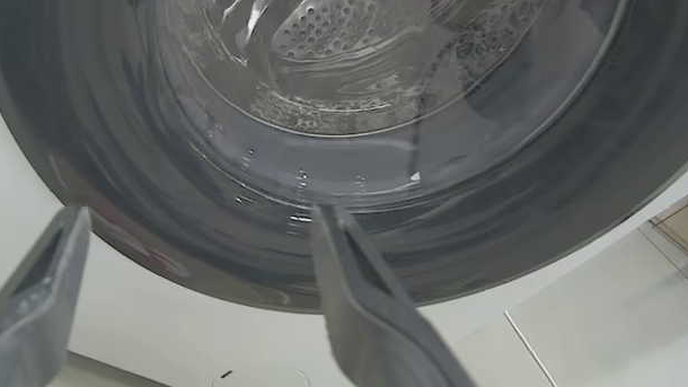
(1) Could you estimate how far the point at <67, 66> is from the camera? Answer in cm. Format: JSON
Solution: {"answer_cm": 31.1}
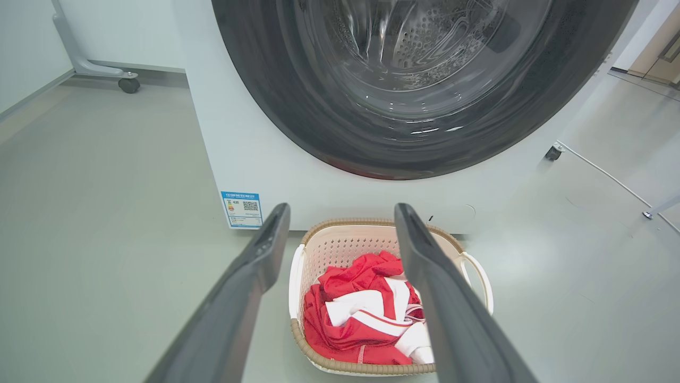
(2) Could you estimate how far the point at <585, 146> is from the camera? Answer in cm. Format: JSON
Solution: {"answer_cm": 123.0}
